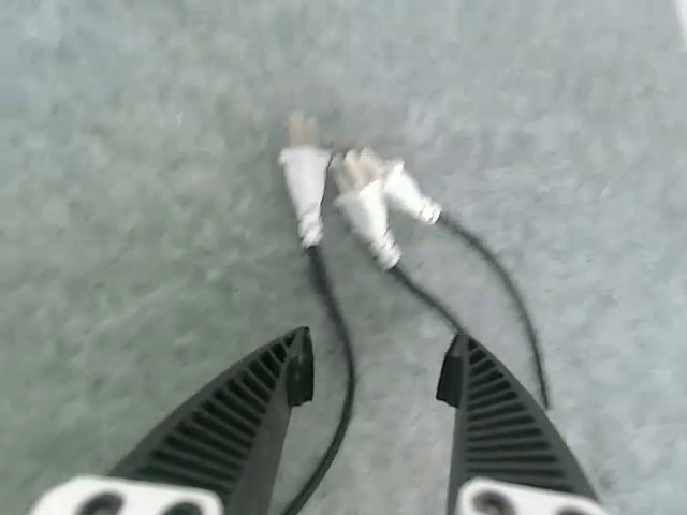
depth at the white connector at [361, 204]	21 centimetres.
